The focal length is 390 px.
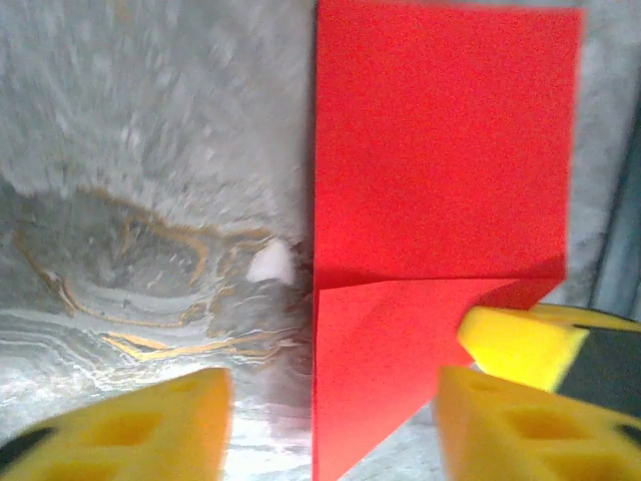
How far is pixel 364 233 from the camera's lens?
0.508 feet

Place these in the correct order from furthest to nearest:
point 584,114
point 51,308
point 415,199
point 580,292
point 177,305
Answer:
point 580,292, point 584,114, point 415,199, point 177,305, point 51,308

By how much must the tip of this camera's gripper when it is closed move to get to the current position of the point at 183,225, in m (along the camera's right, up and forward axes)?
(-0.046, 0.040, 0.030)

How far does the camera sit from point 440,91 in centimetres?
15.3

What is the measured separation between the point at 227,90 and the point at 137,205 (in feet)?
0.145

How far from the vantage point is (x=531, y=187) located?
16.2 cm

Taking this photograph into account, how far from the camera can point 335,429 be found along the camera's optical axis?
6.59 inches

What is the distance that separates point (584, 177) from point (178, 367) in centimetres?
35.6

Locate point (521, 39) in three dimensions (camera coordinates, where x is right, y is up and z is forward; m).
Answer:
(0.080, 0.082, 0.158)

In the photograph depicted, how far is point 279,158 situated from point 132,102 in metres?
0.050

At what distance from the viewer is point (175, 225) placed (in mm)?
121

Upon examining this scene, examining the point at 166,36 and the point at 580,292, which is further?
the point at 580,292

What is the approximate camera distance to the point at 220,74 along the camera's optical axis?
0.388 ft

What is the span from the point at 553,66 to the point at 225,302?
6.38 inches

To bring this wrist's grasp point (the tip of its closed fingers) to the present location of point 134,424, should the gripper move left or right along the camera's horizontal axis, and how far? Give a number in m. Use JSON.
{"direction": "left", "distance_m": 0.036}

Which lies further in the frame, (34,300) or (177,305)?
(177,305)

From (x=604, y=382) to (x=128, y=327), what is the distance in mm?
153

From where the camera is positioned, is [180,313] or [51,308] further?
[180,313]

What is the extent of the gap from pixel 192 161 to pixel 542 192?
139mm

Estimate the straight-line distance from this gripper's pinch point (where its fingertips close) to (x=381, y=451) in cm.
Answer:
17.4

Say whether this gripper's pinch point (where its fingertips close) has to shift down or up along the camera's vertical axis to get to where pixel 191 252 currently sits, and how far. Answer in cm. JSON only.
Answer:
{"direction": "up", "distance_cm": 3.1}

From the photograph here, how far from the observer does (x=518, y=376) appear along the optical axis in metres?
0.134

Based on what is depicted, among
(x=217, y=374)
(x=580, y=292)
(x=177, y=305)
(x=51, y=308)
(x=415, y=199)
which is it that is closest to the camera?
(x=217, y=374)

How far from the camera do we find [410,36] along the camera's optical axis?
148mm

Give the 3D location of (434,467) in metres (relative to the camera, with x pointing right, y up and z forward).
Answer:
(0.082, -0.170, 0.292)

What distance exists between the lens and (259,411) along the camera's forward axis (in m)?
0.164

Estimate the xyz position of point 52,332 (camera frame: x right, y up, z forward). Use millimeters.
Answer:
(-75, -25, 107)
